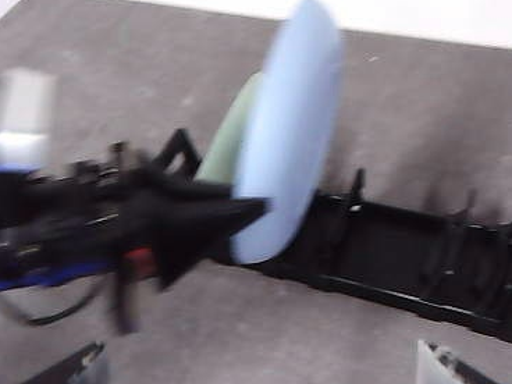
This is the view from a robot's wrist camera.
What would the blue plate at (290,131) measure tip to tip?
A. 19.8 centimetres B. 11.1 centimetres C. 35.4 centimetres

A.

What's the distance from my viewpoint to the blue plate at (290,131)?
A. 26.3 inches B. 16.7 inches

B.

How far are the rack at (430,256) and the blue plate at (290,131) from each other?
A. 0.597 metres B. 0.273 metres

B.

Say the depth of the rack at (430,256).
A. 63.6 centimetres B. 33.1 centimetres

A.

